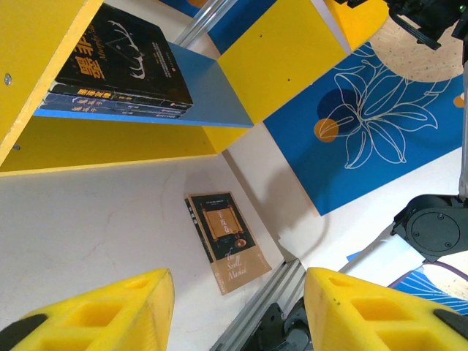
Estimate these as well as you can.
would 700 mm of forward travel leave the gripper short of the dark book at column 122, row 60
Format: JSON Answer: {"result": false}
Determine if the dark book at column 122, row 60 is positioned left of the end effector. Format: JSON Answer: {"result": true}
